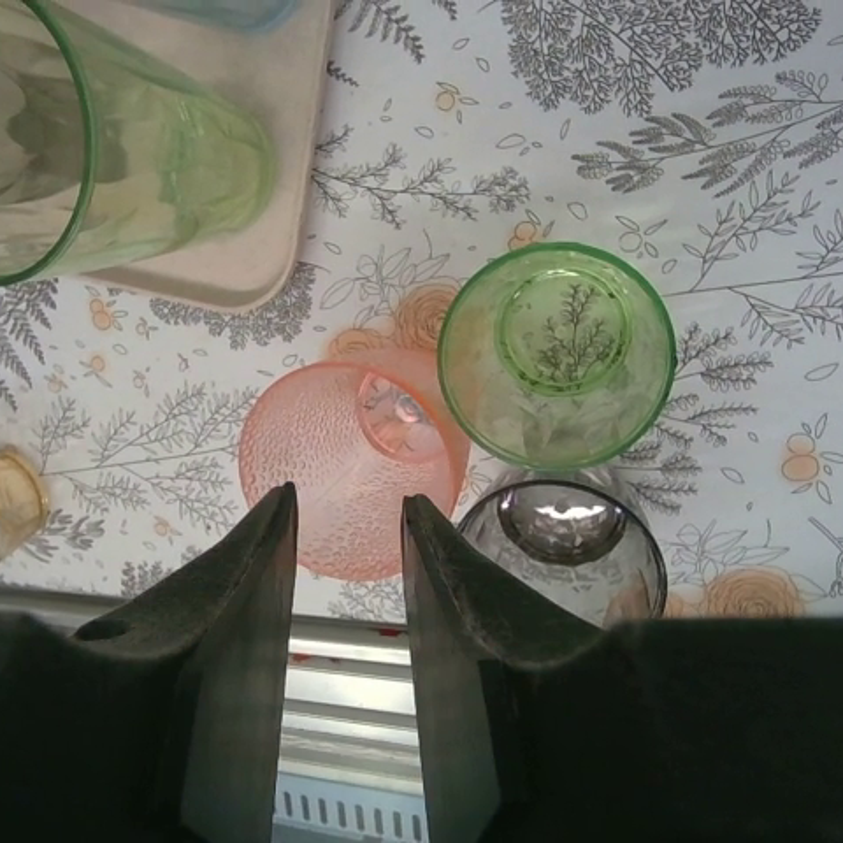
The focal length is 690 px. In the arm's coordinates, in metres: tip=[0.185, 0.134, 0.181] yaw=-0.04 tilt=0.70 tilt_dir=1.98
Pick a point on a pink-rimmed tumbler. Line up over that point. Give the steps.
Pink-rimmed tumbler: pixel (355, 429)
Spot straight below the gripper: (443, 417)
Error right in the image ≈ -0.031 m
Error up in the image ≈ -0.007 m
Image right, in the arm's axes = (cos(yaw), sin(yaw)) = (cos(-0.04), sin(-0.04)) = (0.999, -0.040)
Image up, in the arm's axes = (-sin(yaw), cos(yaw)) = (0.040, 0.999)
Move = error right × image right + error up × image up = -0.031 × (0.999, -0.040) + (-0.007) × (0.040, 0.999) = (-0.031, -0.006) m
Goal = tip + move = (0.185, 0.134) + (-0.031, -0.006) = (0.154, 0.128) m
Distance to move = √((-0.031)² + (-0.006)²) = 0.032 m
Lined up to begin with (within 0.02 m)? 0.032 ≥ 0.02, so no
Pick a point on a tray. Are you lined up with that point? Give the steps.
Tray: pixel (269, 71)
Spot straight below the gripper: (443, 417)
Error right in the image ≈ -0.099 m
Error up in the image ≈ 0.128 m
Image right, in the arm's axes = (cos(yaw), sin(yaw)) = (cos(-0.04), sin(-0.04)) = (0.999, -0.040)
Image up, in the arm's axes = (-sin(yaw), cos(yaw)) = (0.040, 0.999)
Move = error right × image right + error up × image up = -0.099 × (0.999, -0.040) + 0.128 × (0.040, 0.999) = (-0.094, 0.132) m
Goal = tip + move = (0.185, 0.134) + (-0.094, 0.132) = (0.091, 0.266) m
Distance to move = √((-0.094)² + 0.132²) = 0.162 m
Lined up (within 0.02 m)? 0.162 ≥ 0.02, so no
